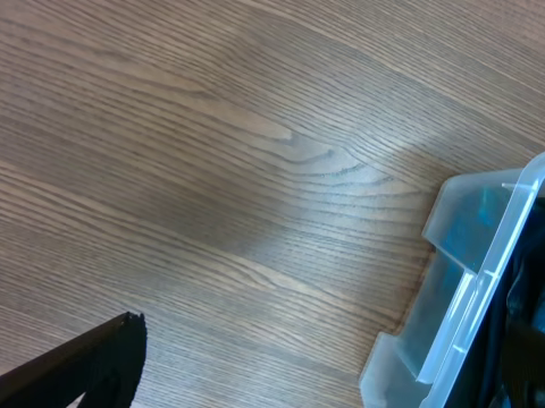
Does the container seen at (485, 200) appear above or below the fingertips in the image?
The container seen at (485, 200) appears above the fingertips in the image.
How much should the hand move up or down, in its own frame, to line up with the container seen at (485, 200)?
The up/down move of the end effector in its own frame that lines it up with the container seen at (485, 200) is 0.045 m down.
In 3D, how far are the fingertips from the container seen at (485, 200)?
Distance from the claw tips to the container seen at (485, 200) is estimated at 0.221 m.
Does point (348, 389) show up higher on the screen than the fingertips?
No.
